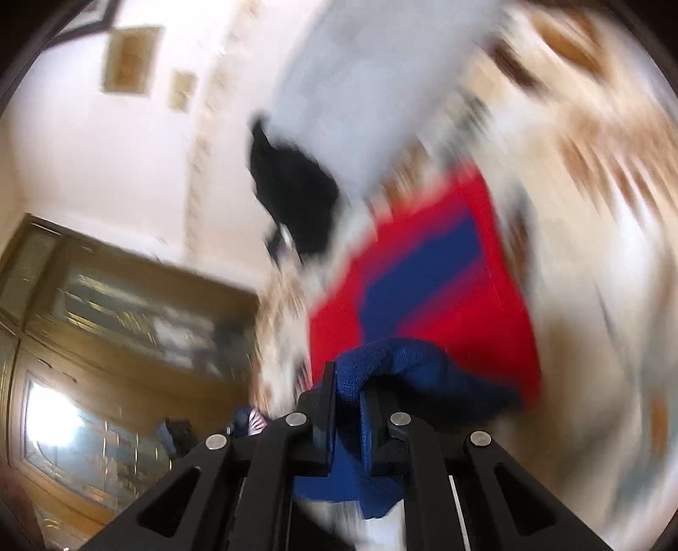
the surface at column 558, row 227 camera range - 15.2cm
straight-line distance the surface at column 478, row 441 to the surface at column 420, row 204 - 32.3cm
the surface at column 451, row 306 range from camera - 23.4cm
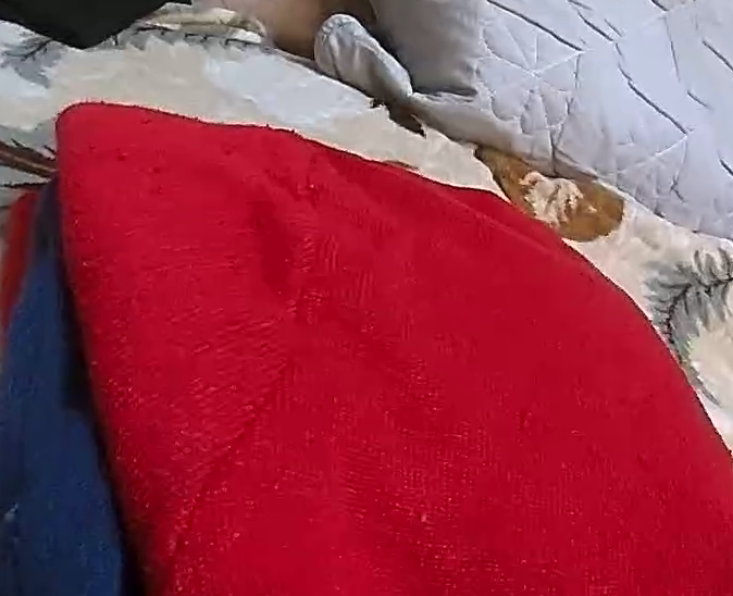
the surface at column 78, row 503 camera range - 8.8cm
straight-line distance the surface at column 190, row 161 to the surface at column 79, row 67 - 20.7cm
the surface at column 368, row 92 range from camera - 42.5cm
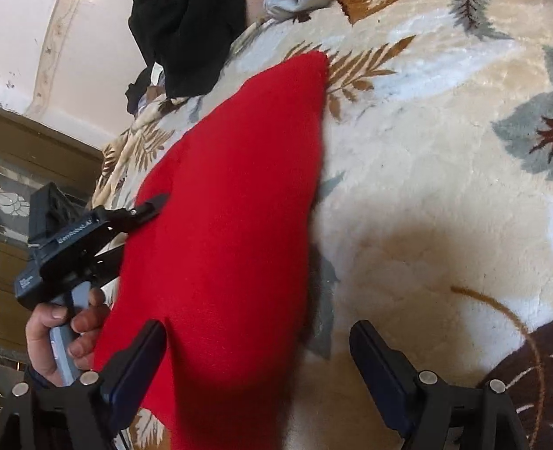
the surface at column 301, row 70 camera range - 18.1cm
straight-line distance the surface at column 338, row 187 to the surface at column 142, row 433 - 28.2cm
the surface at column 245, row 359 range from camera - 10.3cm
